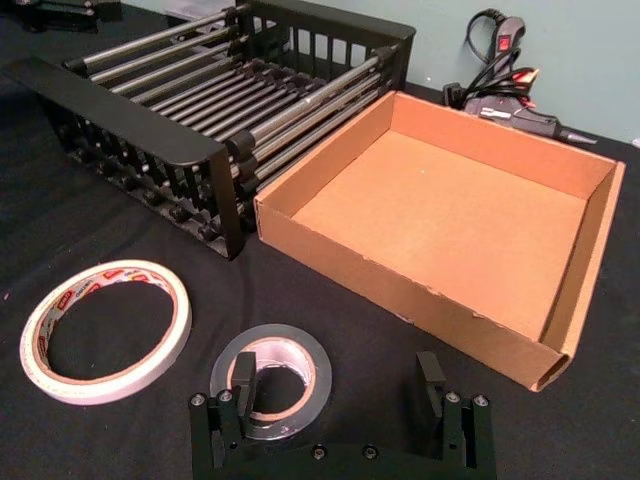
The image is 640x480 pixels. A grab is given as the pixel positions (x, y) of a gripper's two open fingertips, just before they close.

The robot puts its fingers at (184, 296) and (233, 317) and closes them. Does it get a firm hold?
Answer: No

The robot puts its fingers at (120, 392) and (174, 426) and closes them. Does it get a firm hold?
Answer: No

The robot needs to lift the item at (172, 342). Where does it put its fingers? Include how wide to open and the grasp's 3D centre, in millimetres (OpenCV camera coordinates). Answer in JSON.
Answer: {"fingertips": [[9, 390], [73, 351]], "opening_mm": 33, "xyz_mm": [-154, 69, 215]}

